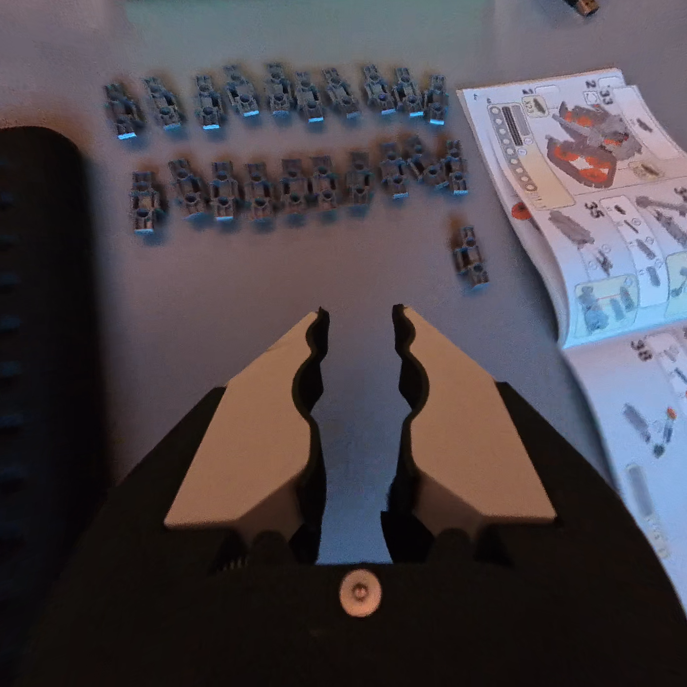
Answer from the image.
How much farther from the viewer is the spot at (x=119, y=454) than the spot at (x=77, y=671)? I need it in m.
0.126
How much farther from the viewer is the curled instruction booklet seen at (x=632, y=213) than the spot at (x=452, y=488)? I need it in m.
0.128
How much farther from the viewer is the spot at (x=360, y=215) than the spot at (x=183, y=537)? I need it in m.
0.148
